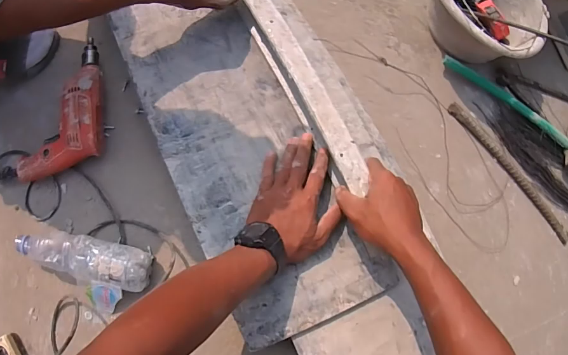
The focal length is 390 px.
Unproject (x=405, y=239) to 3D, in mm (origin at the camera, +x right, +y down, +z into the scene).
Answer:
(134, 65, 414)

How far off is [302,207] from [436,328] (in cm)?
22.7

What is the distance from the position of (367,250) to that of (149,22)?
1.670 ft

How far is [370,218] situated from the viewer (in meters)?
0.443

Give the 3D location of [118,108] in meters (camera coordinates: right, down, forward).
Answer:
(-0.282, -0.126, 0.629)

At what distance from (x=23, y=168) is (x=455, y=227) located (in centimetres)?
74.1

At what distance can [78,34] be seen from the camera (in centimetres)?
65.5

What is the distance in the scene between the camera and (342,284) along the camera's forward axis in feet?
1.745

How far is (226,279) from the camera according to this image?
15.33 inches

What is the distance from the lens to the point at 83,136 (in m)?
0.561

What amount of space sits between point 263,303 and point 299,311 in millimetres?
52

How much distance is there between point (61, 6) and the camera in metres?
0.429

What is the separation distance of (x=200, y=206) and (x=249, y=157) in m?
0.100

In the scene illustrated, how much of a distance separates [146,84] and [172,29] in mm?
109

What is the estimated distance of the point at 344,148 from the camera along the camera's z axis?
50.0cm

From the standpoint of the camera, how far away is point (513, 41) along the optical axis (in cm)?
64.5

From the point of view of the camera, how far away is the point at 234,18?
61.3 centimetres

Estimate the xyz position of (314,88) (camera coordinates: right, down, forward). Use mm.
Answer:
(41, -118, 513)
